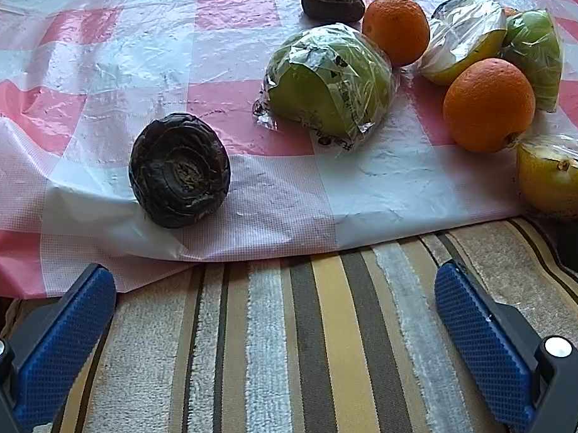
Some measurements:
Q: If a divider were set up midway between the green fruit near x=328, y=80 and the dark wrinkled fruit near x=178, y=170, which compartment would the dark wrinkled fruit near x=178, y=170 end up in, from the camera's view: right or left?
A: left
Q: Packing a shelf left to right in the order shown in the photo, does the green fruit near x=328, y=80 go in before or after the dark wrinkled fruit near x=178, y=170?
A: after
Q: Scrolling through this picture from its upper end, which of the green fruit near x=328, y=80 or the dark wrinkled fruit near x=178, y=170 do you come across first?
A: the green fruit
